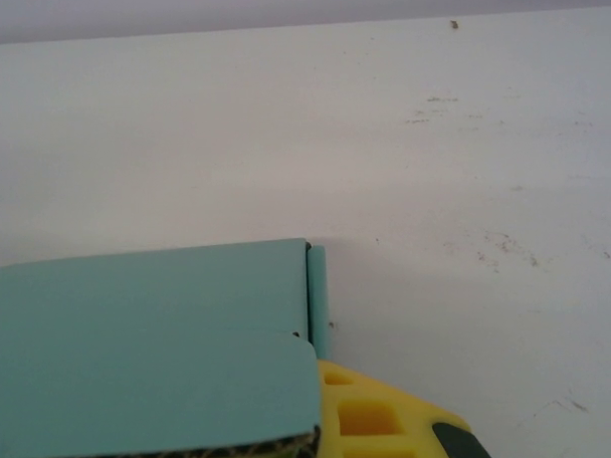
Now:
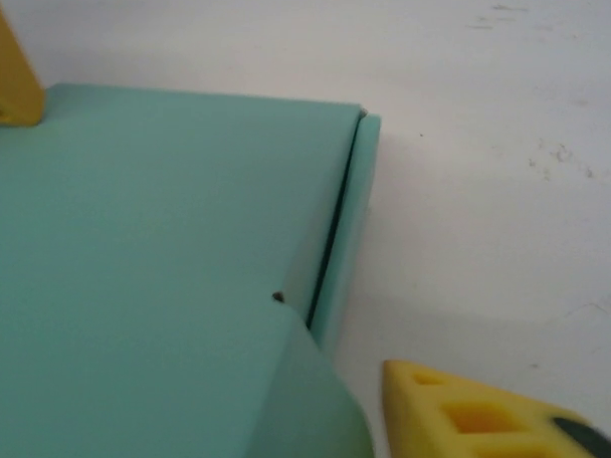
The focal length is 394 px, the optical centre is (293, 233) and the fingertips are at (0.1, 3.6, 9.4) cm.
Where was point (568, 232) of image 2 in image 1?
[522, 326]
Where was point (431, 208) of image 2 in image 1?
[394, 314]
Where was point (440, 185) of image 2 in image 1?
[400, 289]
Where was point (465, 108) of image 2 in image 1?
[414, 207]
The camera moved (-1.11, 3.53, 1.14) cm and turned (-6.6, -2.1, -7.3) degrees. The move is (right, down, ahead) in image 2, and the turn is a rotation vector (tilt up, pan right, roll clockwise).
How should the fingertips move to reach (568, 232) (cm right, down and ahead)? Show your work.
Same point in image 1: (522, 326)
Lens distortion: small
Without the rotation = (522, 326) rotated by (6.6, 2.1, 7.3) degrees = (525, 310)
Parallax in y = 310 - 232 = 78 px
Pixels from centre = 310 - 233 = 77 px
Depth = (focal length × move down - pixels from centre × move ahead) / parallax = (394 × 3.53 - 77 × 1.14) / 78 = (1390.82 - 87.78) / 78 = 1303.04 / 78 = 16.7 cm
Right of the camera ≈ 11.8 cm
Down from the camera ≈ 0.0 cm
Offset = (right, down, depth) - fingertips = (11.8, 0.0, 16.7) - (0.1, 3.6, 9.4) = (11.7, -3.6, 7.3) cm
Between the fingers? no
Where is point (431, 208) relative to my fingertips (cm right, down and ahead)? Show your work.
Same point in image 1: (394, 314)
Lens distortion: small
Without the rotation = (394, 314) rotated by (6.6, 2.1, 7.3) degrees = (399, 281)
Parallax in y = 281 - 208 = 73 px
Pixels from centre = 281 - 233 = 48 px
Depth = (focal length × move down - pixels from centre × move ahead) / parallax = (394 × 3.53 - 48 × 1.14) / 73 = (1390.82 - 54.72) / 73 = 1336.1 / 73 = 18.3 cm
Right of the camera = (x - centre x) × depth / focal length = (431 - 293) × 18.3 / 394 = 6.4 cm
Down from the camera = (y - centre y) × depth / focal length = (208 - 233) × 18.3 / 394 = -1.2 cm
Offset = (right, down, depth) - fingertips = (6.4, -1.2, 18.3) - (0.1, 3.6, 9.4) = (6.3, -4.8, 8.9) cm
Between the fingers? no
